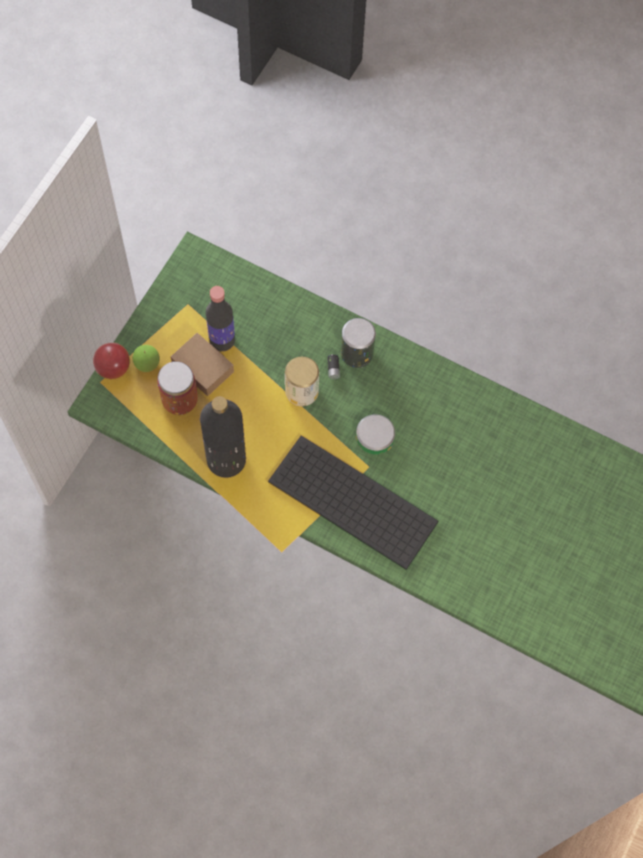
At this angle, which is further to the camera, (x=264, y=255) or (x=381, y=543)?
(x=264, y=255)

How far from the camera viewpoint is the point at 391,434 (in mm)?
3101

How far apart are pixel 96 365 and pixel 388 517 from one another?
0.724 metres

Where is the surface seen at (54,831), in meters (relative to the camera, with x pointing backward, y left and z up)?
(-3.698, 0.696, -1.051)

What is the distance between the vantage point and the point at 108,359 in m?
3.113

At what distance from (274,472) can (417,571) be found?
14.85 inches

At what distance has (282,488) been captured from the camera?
3.072 metres

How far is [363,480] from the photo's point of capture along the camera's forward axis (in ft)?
10.100

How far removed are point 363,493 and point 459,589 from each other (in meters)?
0.291

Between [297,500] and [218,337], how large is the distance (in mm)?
406

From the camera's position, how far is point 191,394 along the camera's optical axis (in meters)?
3.073

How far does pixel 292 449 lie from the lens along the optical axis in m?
3.106

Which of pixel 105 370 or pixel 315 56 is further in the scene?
pixel 315 56

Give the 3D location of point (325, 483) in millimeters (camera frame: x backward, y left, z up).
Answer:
(-3074, -8, -119)

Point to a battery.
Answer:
(333, 366)

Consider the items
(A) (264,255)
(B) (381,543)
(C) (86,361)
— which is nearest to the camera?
(B) (381,543)

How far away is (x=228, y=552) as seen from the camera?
157.18 inches

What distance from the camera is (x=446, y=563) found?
3029 mm
